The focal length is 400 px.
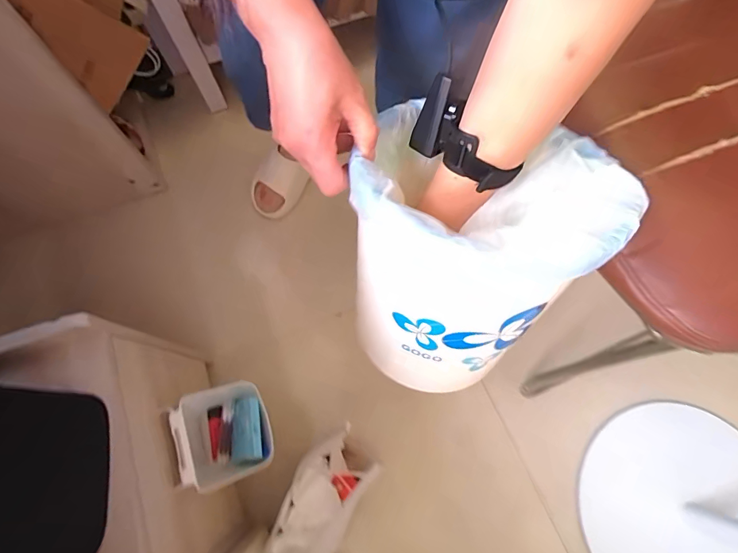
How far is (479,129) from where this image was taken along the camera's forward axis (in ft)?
0.991

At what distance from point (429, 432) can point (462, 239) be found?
3.079 feet

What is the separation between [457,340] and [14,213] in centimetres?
95.5

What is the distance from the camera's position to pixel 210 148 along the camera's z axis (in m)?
0.898

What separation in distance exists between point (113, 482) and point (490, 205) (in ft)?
1.554

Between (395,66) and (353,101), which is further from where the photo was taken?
(395,66)

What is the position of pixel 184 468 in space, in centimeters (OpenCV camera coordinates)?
(-22.9, 24.0, 50.0)

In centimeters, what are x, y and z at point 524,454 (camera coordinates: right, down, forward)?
(33.9, 38.8, 87.7)

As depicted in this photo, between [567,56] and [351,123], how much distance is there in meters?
0.148

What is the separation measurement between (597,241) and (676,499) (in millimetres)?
801

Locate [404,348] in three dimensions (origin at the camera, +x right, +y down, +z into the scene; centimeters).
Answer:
(3.5, 7.1, 39.5)

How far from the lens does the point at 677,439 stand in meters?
0.824

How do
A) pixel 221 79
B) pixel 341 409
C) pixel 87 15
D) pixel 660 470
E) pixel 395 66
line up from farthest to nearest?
pixel 341 409
pixel 221 79
pixel 660 470
pixel 87 15
pixel 395 66

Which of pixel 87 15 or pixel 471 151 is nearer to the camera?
pixel 471 151

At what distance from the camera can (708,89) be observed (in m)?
0.451

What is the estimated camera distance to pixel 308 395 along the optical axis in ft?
3.522

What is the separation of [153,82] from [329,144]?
96.2cm

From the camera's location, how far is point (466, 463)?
101.4cm

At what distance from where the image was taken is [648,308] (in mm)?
395

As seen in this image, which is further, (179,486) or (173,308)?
(173,308)

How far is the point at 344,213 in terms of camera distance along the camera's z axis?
3.500ft

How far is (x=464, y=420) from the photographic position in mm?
1060

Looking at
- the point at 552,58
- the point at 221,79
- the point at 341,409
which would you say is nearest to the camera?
the point at 552,58
